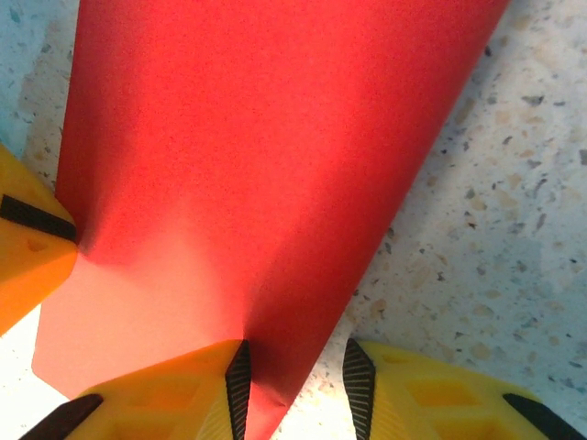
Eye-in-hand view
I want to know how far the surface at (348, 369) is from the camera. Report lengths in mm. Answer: About 92 mm.
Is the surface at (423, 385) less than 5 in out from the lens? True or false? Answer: True.
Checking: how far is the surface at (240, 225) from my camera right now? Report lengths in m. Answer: About 0.090 m.
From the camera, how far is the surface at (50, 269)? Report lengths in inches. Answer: About 3.8 in.
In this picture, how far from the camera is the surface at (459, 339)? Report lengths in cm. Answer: About 8.1 cm.
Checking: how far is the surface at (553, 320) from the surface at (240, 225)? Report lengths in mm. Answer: About 72 mm.
